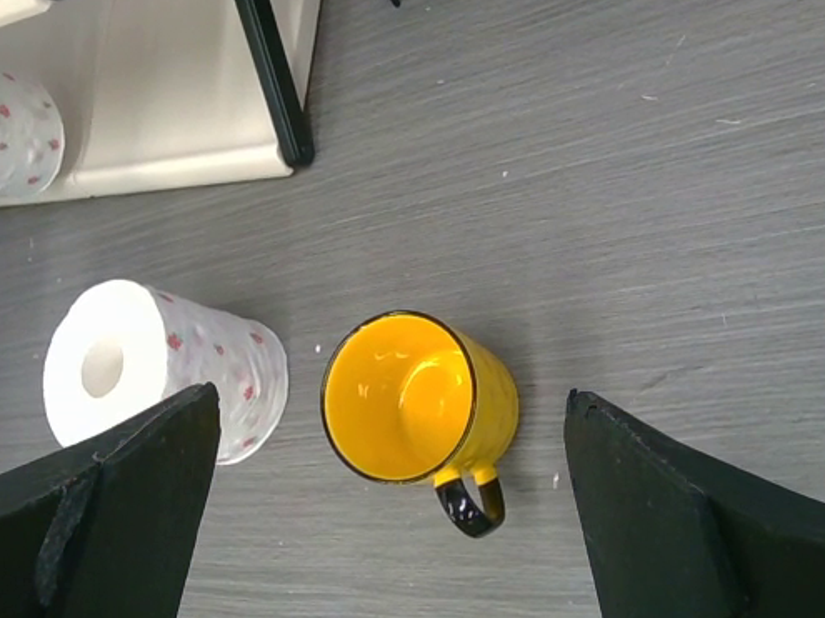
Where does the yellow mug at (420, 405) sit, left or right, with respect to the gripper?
Hmm, right.
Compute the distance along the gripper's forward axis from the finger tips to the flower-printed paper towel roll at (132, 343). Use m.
I'd say 0.153m.
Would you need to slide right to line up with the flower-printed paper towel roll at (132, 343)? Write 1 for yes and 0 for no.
0
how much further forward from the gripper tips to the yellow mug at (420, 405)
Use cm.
14.0cm in the pointing direction.
